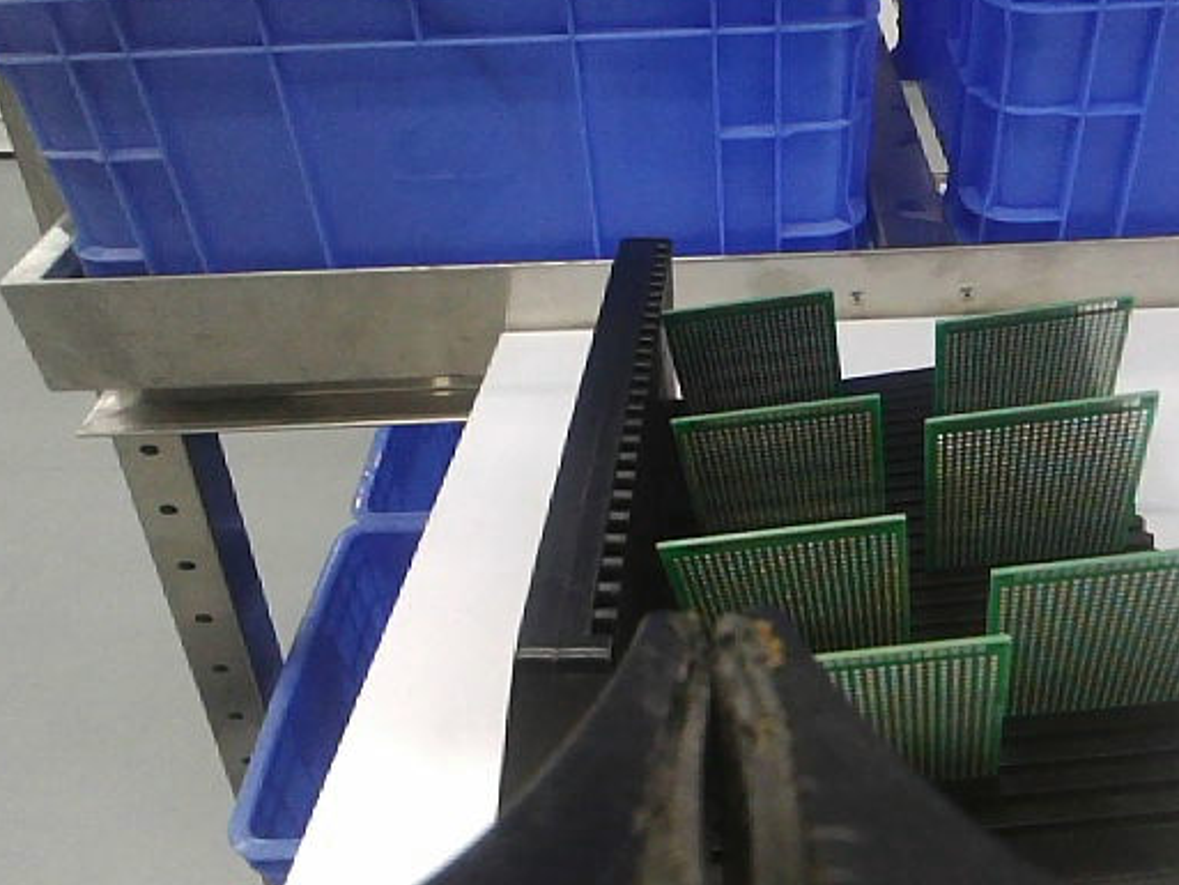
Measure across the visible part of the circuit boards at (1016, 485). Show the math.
Physical size ≈ 6.3 cm
Edges: (923, 495), (1141, 472)
Size in pixels = √((1141 - 923)² + (495 - 472)²) = 219 px
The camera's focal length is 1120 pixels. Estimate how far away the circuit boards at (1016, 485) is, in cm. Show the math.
Depth = focal length × physical size / size in pixels = 1120 × 6.3 / 219 = 32.2 cm
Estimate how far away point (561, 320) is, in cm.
59.3
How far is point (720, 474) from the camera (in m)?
0.34
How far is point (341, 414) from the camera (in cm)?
62.8
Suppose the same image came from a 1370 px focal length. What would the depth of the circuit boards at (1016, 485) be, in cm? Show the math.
Depth = focal length × physical size / size in pixels = 1370 × 6.3 / 219 = 39.4 cm
